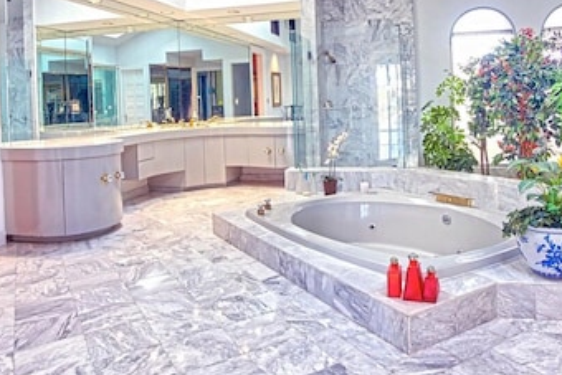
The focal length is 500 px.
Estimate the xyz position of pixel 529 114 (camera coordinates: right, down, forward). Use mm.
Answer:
(2188, -641, 4274)

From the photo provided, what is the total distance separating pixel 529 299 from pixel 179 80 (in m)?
5.26

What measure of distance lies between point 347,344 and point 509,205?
2327 millimetres

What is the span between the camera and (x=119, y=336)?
263 centimetres

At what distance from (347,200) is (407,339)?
2273 millimetres

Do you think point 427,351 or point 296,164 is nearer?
point 427,351

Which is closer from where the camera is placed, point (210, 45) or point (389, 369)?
point (389, 369)

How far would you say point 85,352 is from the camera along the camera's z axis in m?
2.48

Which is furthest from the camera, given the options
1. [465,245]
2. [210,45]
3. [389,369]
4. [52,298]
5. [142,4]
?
[210,45]

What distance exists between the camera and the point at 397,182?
525 centimetres

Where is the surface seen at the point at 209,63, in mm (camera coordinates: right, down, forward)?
(-971, -1703, 6773)

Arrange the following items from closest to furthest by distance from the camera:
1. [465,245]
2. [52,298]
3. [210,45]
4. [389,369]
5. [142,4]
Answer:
[389,369]
[52,298]
[465,245]
[142,4]
[210,45]

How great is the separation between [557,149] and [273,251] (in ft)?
9.29

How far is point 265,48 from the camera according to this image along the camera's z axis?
6790mm

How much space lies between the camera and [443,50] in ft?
20.2

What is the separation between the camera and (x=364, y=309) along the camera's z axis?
2.56 m

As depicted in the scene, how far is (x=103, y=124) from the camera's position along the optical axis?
5.82 meters

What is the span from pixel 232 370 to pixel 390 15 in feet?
17.4

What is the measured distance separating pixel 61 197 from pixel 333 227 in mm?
2287

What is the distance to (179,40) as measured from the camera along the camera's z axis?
6.61m

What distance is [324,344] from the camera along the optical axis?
2.43 metres

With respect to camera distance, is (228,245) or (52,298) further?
(228,245)

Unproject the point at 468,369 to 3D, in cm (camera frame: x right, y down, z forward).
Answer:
(78, 74, 216)
